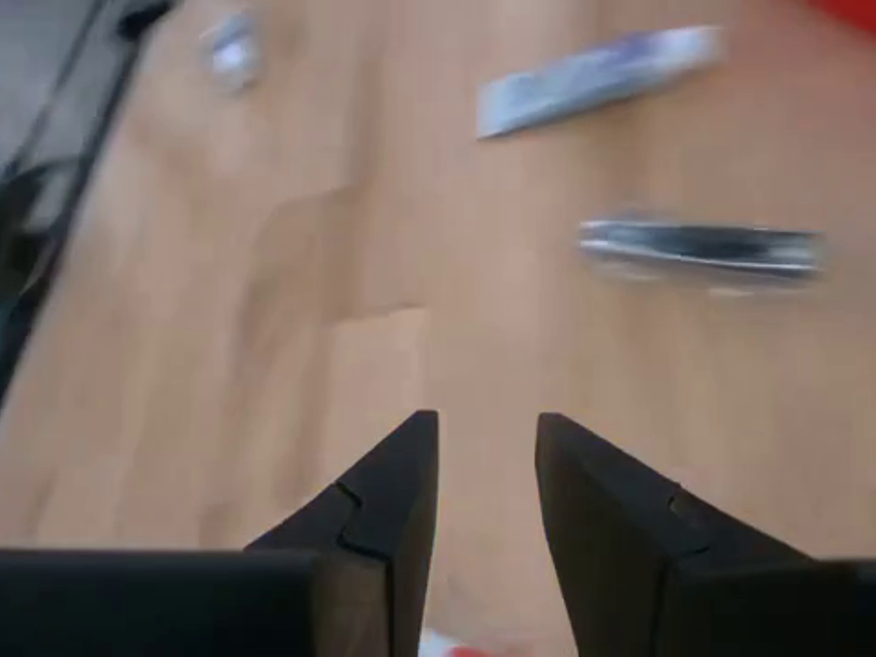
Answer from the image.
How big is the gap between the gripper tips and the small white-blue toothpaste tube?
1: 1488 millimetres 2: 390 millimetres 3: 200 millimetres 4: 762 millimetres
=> 3
